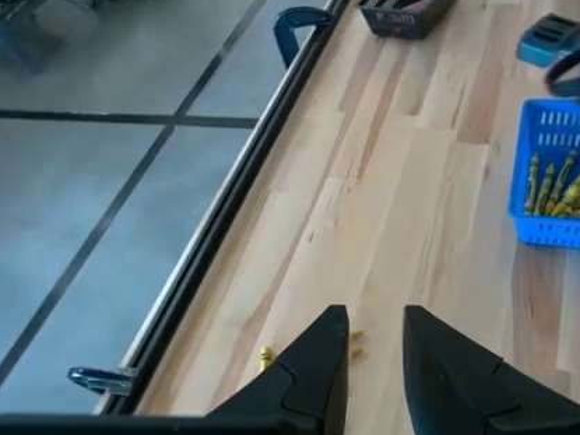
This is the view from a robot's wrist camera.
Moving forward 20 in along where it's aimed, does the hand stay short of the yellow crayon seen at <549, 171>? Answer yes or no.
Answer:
no
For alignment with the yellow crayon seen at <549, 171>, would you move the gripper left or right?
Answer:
For the yellow crayon seen at <549, 171>, it's right.
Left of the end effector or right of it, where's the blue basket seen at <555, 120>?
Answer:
Right, I think.
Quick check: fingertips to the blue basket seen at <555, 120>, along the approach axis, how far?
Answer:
Still 0.383 m.
